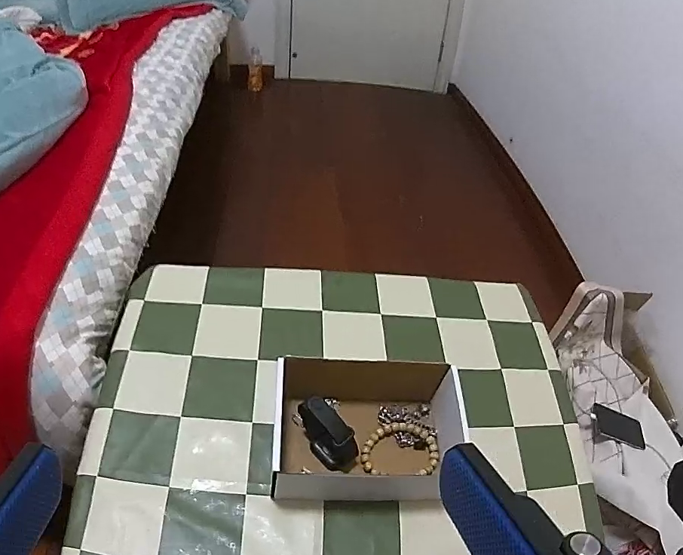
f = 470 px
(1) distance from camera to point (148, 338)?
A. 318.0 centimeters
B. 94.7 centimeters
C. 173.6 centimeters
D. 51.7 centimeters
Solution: D
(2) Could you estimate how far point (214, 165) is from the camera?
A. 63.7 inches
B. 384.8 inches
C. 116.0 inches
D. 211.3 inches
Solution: A
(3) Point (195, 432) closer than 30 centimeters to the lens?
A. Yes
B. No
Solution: B
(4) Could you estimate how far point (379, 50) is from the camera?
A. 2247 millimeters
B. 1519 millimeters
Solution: A
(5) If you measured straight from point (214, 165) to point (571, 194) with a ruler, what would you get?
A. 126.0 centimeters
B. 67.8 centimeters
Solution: A
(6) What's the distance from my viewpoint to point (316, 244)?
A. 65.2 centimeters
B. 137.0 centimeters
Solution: B
